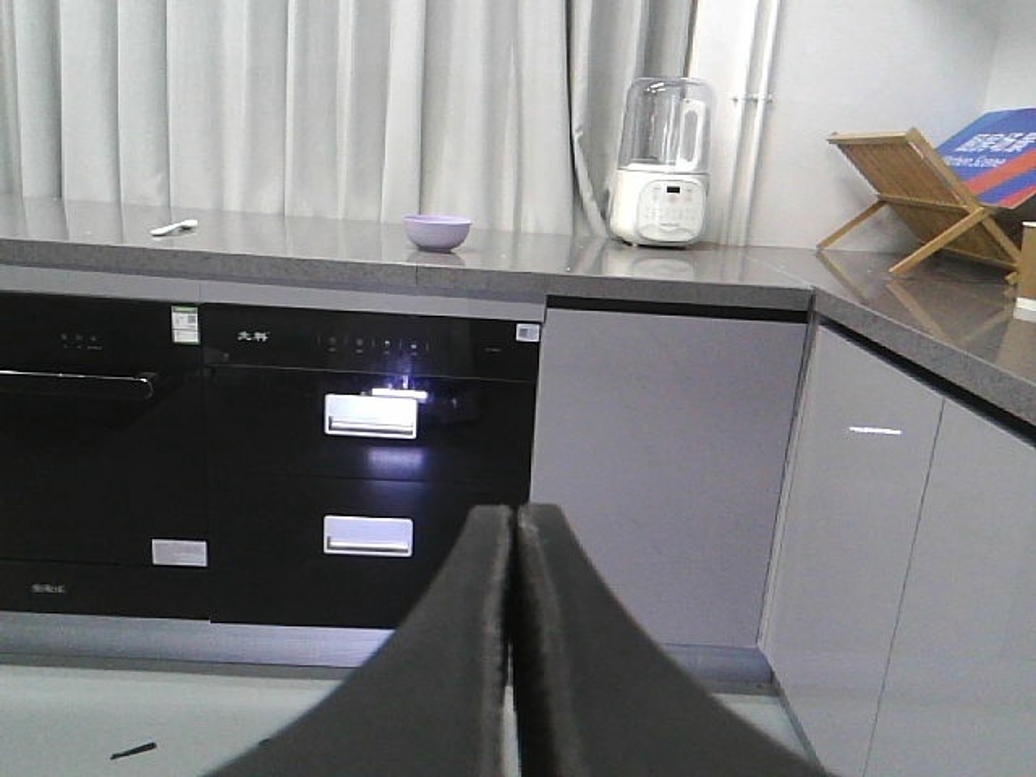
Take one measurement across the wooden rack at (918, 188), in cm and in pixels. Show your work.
True size ≈ 24.1 cm
Opposite edges: (918, 131), (918, 263)
Size in pixels = 263 - 131 = 132 px
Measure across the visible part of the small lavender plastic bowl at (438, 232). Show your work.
True size ≈ 11.4 cm
Opposite edges: (406, 230), (467, 235)
Size in pixels = √((467 - 406)² + (235 - 230)²) = 61 px
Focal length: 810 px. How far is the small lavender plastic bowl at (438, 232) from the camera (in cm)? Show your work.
Distance from the camera = focal length × true size / size in pixels = 810 × 11.4 / 61 = 151.4 cm
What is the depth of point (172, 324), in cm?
140.4
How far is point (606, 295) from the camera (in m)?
1.390
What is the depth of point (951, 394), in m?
1.013
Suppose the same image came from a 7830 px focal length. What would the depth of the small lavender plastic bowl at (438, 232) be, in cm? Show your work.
Distance from the camera = focal length × true size / size in pixels = 7830 × 11.4 / 61 = 1463.3 cm
